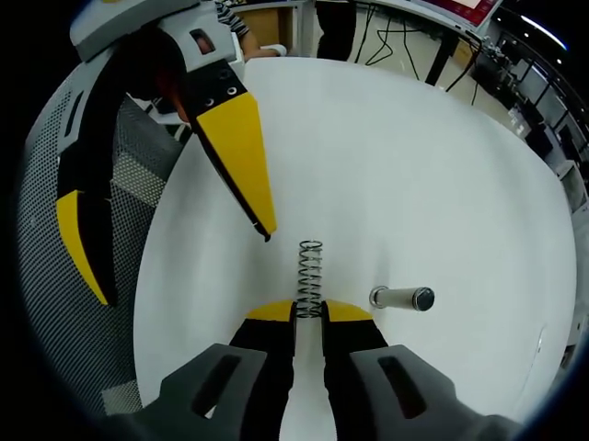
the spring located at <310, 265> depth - 13.0 centimeters.
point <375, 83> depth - 22.5 centimeters.
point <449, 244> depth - 13.7 centimeters.
